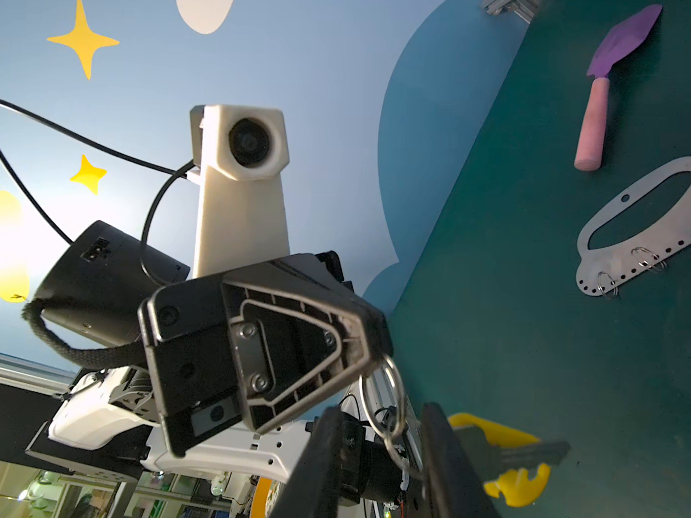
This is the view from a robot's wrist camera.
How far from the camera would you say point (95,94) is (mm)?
585 mm
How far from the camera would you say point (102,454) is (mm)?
400 mm
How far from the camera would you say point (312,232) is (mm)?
701 mm
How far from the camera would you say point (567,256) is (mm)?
348 mm
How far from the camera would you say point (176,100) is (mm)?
601 mm
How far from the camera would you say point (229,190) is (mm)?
148 mm
